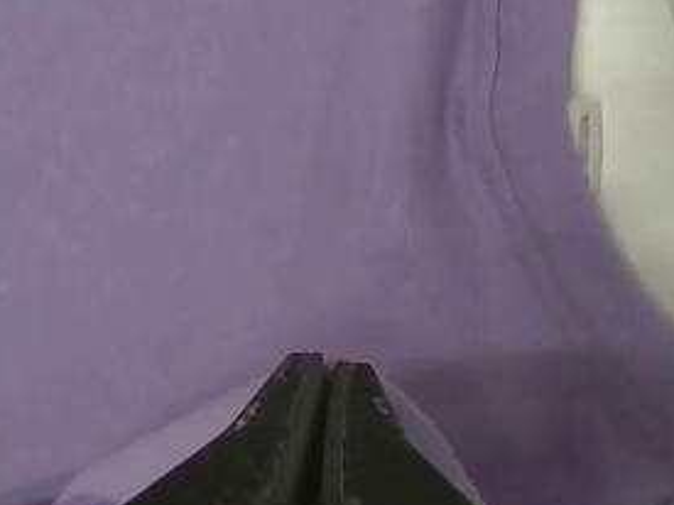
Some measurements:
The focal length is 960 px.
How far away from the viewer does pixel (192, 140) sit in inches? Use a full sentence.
Seen from the camera, pixel (192, 140) lies at a depth of 11.0 inches.
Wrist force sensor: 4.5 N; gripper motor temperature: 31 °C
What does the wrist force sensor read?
The wrist force sensor reads 4.5 N.
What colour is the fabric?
The fabric is purple.
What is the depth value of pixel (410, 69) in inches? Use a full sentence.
The distance between the camera and pixel (410, 69) comes out to 10.2 inches.
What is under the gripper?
A piece of fabric is under the gripper.
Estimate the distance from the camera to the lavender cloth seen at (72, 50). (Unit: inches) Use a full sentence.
The z-distance from the camera to the lavender cloth seen at (72, 50) is 11.3 inches.
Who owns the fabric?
I can't tell from the photo who owns the fabric.
